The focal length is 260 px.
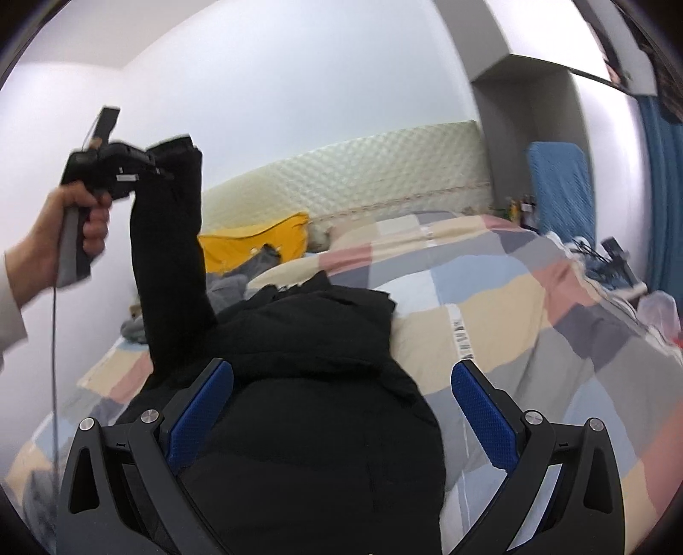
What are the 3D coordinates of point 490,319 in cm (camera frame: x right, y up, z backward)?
(29.7, -6.9, -45.2)

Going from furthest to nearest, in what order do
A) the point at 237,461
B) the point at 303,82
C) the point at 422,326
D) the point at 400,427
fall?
the point at 303,82, the point at 422,326, the point at 400,427, the point at 237,461

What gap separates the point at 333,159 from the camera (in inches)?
47.15

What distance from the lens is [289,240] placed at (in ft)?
3.858

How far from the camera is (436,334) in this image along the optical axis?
46.8cm

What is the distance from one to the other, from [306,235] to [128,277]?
1.276 meters

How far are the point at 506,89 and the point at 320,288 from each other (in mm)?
1440

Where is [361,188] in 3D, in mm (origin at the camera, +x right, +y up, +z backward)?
(108, 464, -1222)

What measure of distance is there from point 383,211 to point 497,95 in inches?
37.41

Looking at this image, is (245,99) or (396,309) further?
(245,99)

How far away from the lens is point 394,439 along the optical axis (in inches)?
10.16

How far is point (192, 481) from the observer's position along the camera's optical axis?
193 millimetres

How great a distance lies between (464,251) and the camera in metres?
0.720

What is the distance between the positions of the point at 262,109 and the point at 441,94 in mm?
976

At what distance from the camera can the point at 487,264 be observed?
62.5 centimetres

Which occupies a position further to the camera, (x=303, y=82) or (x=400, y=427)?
(x=303, y=82)

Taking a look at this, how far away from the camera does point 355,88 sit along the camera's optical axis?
109.5cm

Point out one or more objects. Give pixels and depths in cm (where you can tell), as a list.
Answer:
- black puffer jacket (316, 384): 36.2 cm
- sleeve (170, 264)
- blue chair (558, 188)
- checked bed cover (491, 316): 45.7 cm
